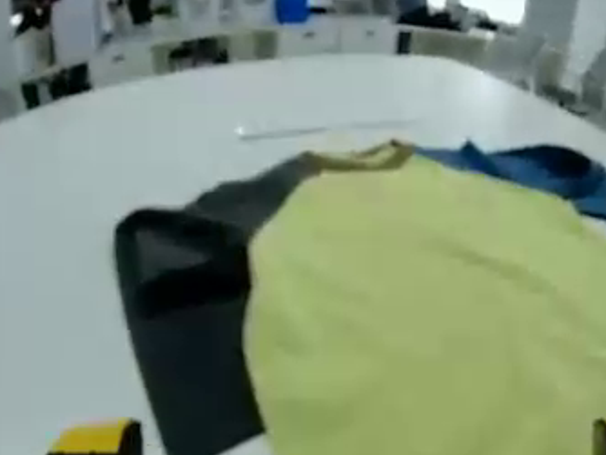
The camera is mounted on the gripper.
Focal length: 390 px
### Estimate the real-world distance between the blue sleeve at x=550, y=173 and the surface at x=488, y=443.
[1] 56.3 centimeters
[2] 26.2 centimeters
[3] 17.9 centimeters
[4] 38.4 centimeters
4

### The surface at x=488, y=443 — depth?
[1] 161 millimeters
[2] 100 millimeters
1

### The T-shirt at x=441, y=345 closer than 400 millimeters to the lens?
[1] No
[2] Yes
2

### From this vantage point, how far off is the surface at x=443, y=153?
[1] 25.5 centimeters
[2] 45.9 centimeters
2

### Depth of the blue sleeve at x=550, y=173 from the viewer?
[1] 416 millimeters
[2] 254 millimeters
1

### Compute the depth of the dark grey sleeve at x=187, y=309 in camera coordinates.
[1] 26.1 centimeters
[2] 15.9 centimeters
1

